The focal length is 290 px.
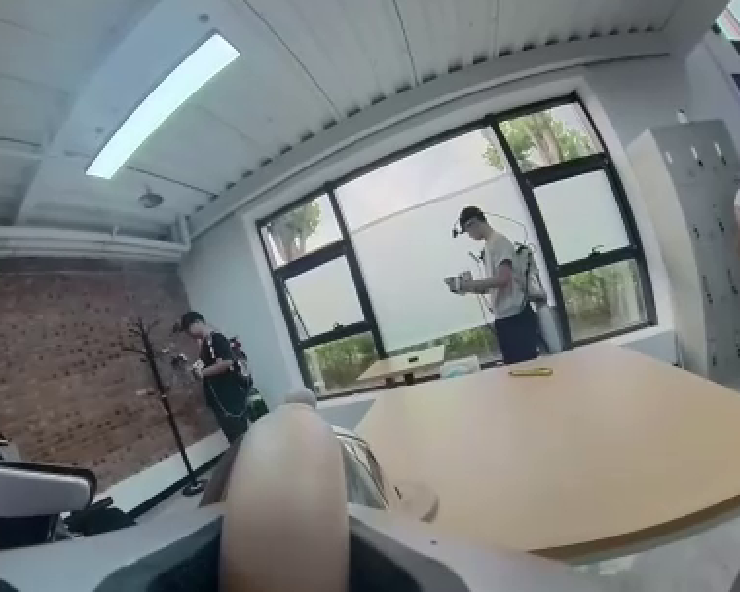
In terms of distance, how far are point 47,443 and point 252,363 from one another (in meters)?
2.082

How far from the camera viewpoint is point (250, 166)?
265.6cm

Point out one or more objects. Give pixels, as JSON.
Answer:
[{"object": "rounded handle", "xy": [283, 579]}]

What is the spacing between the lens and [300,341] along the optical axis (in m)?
3.053

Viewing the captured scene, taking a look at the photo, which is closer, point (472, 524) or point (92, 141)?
point (472, 524)

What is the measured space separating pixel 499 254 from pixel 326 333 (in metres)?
1.769

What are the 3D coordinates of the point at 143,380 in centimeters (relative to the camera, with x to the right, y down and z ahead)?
(-209.8, 73.9, 212.6)

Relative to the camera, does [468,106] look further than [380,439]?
Yes

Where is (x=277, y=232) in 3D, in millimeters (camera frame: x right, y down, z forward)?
(-975, -715, 3122)

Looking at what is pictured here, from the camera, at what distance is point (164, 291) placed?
9.109 ft

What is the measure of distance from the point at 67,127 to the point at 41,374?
5.890ft

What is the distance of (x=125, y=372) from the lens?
6.505 ft

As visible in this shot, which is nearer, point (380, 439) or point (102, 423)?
point (380, 439)

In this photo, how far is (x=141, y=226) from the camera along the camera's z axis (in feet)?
8.582

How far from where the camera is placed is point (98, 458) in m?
1.435

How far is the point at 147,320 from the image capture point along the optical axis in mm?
2423

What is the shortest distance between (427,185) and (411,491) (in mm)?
2764

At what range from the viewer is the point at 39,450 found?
1042 millimetres
